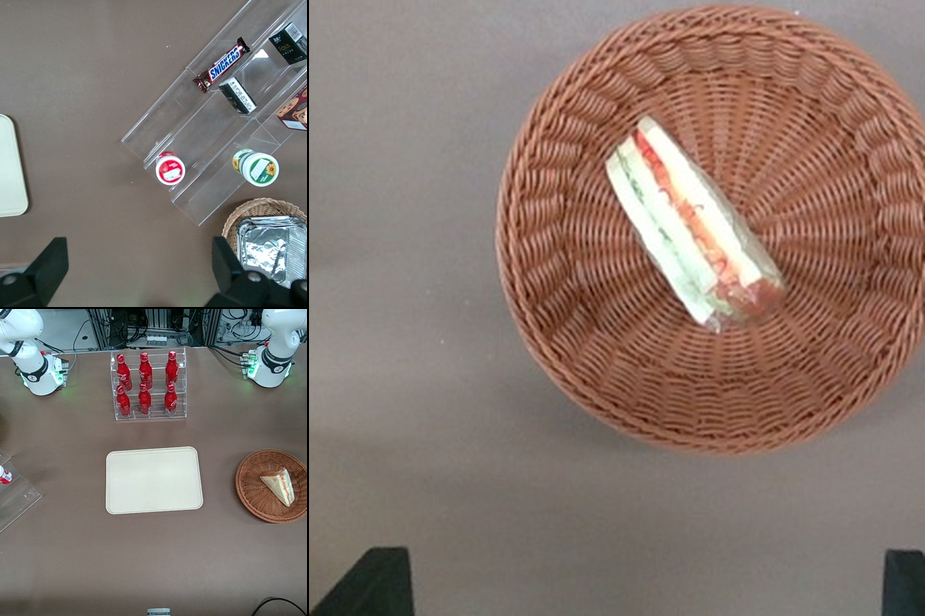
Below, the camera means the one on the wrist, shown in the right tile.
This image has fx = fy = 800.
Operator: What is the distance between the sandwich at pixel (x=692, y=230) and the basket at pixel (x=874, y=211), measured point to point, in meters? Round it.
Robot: 0.15 meters
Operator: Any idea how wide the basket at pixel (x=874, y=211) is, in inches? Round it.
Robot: 12 inches
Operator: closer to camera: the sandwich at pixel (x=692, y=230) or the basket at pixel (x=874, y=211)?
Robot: the sandwich
